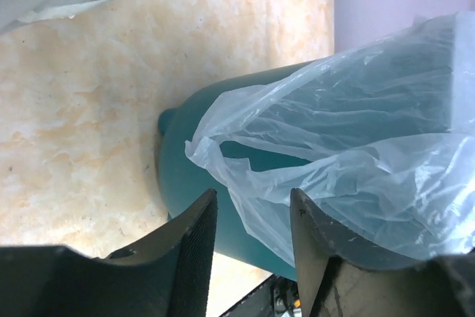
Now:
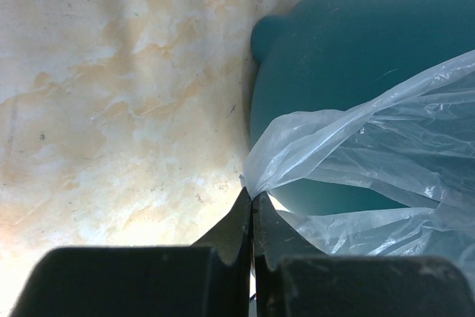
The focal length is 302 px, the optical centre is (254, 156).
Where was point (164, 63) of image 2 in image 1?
[96, 132]
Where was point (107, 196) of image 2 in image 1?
[48, 217]
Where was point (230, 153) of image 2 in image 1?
[147, 199]
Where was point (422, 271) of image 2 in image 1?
on the gripper
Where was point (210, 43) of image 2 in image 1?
[128, 123]
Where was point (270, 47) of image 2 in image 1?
[168, 124]
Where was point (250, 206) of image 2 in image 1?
on the gripper
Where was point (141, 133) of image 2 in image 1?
[77, 175]
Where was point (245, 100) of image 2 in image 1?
[157, 161]
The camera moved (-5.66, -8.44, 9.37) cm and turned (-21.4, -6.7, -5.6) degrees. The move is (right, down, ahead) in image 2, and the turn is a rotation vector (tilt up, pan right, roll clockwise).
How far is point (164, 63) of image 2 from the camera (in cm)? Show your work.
Same point in image 1: (96, 132)
Lens distortion: small
Without the rotation = (96, 132) rotated by (21.4, 6.7, 5.6) degrees = (133, -1)
Parallax in y = -1 − 63 = -64 px
Pixels from centre = -1 − 156 = -157 px
Depth = (focal length × move down − pixels from centre × move ahead) ÷ parallax = (302 × (-8.44) − (-157) × 9.37) ÷ (-64) = (-2548.88 − (-1471.09)) ÷ (-64) = -1077.79 ÷ (-64) = 16.8 cm
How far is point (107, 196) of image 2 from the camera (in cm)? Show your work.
Same point in image 1: (48, 217)
Lens distortion: small
Without the rotation = (48, 217) rotated by (21.4, 6.7, 5.6) degrees = (96, 85)
Parallax in y = 85 − 196 = -111 px
Pixels from centre = 85 − 156 = -71 px
Depth = (focal length × move down − pixels from centre × move ahead) ÷ parallax = (302 × (-8.44) − (-71) × 9.37) ÷ (-111) = (-2548.88 − (-665.27)) ÷ (-111) = -1883.61 ÷ (-111) = 17.0 cm
